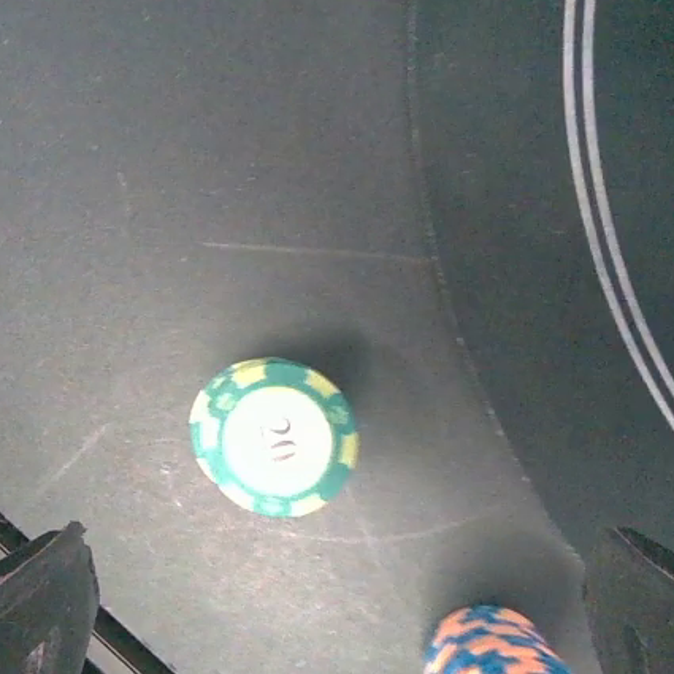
the green chip fingertip range (cm) = 7
